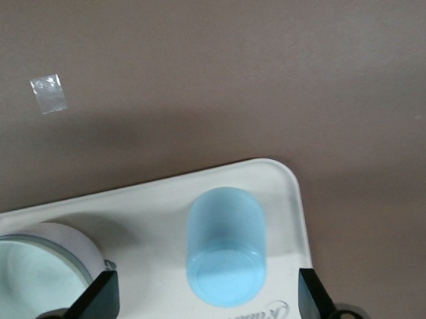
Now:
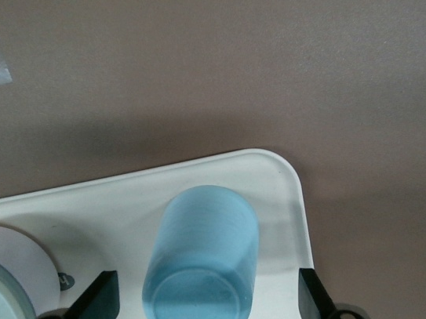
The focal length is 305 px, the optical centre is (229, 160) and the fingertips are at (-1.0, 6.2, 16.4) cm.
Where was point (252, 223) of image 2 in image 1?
[261, 216]
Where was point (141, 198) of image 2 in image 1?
[170, 199]
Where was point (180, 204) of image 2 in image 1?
[205, 203]
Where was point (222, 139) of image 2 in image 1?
[234, 150]
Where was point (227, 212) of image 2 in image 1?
[242, 207]
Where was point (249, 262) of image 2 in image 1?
[263, 244]
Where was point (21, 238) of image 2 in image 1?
[76, 232]
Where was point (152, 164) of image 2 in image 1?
[178, 172]
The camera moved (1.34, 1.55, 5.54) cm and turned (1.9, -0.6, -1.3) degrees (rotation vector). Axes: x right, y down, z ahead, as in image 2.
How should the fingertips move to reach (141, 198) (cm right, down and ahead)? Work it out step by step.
Same point in image 1: (170, 199)
Lens distortion: small
Without the rotation = (170, 199) rotated by (-1.9, 0.6, 1.3) degrees = (172, 208)
Disparity in x = 172 - 141 = 31 px
Pixels from centre = 172 - 229 = -57 px
Depth = (focal length · move right - pixels from centre · move ahead) / disparity = (305 · 1.34 - (-57) · 5.54) / 31 = (408.7 - (-315.78)) / 31 = 724.48 / 31 = 23.4 cm
Right of the camera = (x - centre x) · depth / focal length = (141 - 229) · 23.4 / 305 = -6.8 cm
Down from the camera = (y - centre y) · depth / focal length = (198 - 160) · 23.4 / 305 = 2.9 cm
Offset = (right, down, depth) - fingertips = (-6.8, 2.9, 23.4) - (-1.0, 6.2, 16.4) = (-5.8, -3.3, 7.0) cm
If I closed now, would that point be between the fingertips? no
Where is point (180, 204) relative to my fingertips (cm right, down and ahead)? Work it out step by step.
Same point in image 1: (205, 203)
Lens distortion: small
Without the rotation = (205, 203) rotated by (-1.9, 0.6, 1.3) degrees = (207, 213)
Disparity in x = 207 - 180 = 27 px
Pixels from centre = 207 - 229 = -22 px
Depth = (focal length · move right - pixels from centre · move ahead) / disparity = (305 · 1.34 - (-22) · 5.54) / 27 = (408.7 - (-121.88)) / 27 = 530.58 / 27 = 19.7 cm
Right of the camera = (x - centre x) · depth / focal length = (180 - 229) · 19.7 / 305 = -3.2 cm
Down from the camera = (y - centre y) · depth / focal length = (204 - 160) · 19.7 / 305 = 2.8 cm
Offset = (right, down, depth) - fingertips = (-3.2, 2.8, 19.7) - (-1.0, 6.2, 16.4) = (-2.2, -3.4, 3.3) cm
If I closed now, would that point be between the fingertips? no
